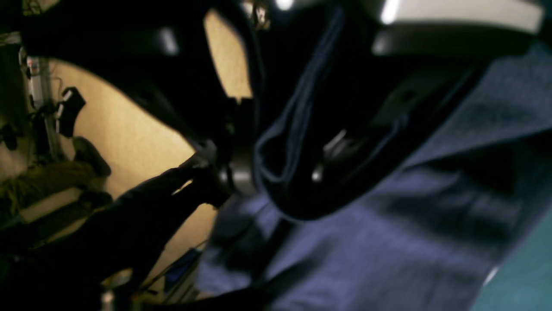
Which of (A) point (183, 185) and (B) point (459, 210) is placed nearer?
(B) point (459, 210)

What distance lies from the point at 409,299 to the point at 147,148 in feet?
4.746

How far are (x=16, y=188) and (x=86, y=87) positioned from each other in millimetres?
629

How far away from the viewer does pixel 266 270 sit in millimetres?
197

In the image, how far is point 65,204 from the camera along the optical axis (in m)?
1.454

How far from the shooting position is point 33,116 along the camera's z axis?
1487mm

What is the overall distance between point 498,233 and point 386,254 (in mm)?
63

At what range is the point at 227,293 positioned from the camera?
206 mm

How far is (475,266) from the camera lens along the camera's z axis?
0.452 feet

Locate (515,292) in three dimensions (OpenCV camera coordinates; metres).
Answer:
(0.171, 0.099, 0.155)

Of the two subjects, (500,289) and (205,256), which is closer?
(500,289)

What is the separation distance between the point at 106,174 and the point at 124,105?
1.795 feet

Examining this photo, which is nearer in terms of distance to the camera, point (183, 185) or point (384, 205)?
point (384, 205)

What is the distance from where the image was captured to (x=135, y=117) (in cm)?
128.4

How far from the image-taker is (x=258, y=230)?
0.199 m

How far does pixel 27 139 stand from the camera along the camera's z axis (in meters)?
1.609

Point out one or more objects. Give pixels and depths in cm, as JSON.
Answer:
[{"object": "T-shirt", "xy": [388, 224], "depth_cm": 14.6}]

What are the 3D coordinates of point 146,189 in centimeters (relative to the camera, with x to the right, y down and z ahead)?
(-50.9, 13.8, 89.8)
